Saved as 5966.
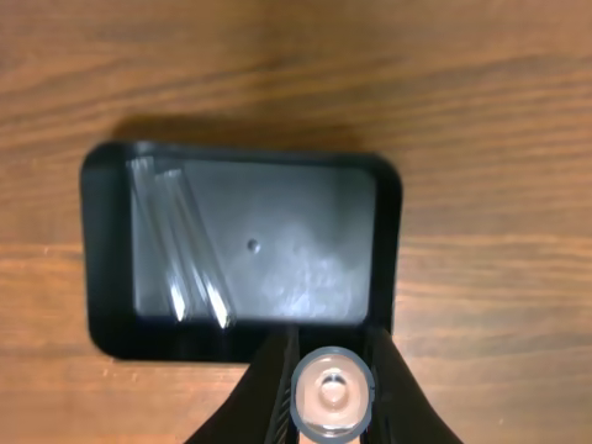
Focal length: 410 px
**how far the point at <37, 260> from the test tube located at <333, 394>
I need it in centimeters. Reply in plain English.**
They're about 28.6 centimetres apart.

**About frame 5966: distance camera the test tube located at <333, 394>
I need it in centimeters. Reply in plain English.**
I'd say 7.1 centimetres.

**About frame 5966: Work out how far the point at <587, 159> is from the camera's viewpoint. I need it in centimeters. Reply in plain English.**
It's about 25.9 centimetres away.

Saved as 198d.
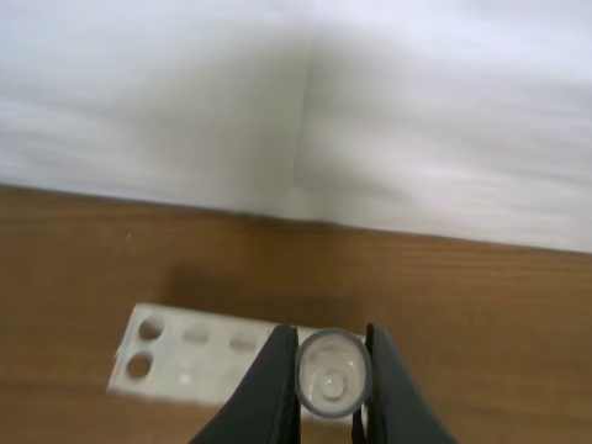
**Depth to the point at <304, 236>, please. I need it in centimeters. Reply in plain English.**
About 41.2 centimetres from the camera.

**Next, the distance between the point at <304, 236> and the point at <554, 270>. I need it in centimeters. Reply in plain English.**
Roughly 27.7 centimetres in a straight line.

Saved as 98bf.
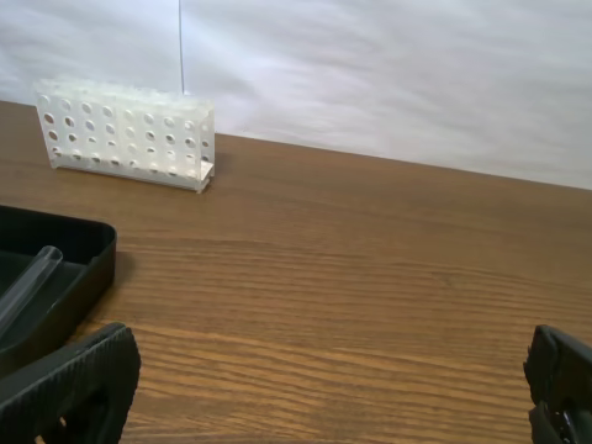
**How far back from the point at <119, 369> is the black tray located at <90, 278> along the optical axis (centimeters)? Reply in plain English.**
by 20.6 centimetres

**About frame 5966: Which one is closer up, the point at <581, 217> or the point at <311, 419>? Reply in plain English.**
The point at <311, 419> is in front.

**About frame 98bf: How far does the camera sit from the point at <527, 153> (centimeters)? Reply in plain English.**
The depth is 60.1 centimetres.

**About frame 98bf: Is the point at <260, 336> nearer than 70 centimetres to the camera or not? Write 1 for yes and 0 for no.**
1

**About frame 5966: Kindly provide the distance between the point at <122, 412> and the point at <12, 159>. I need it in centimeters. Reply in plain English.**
Estimated: 19.1 centimetres.

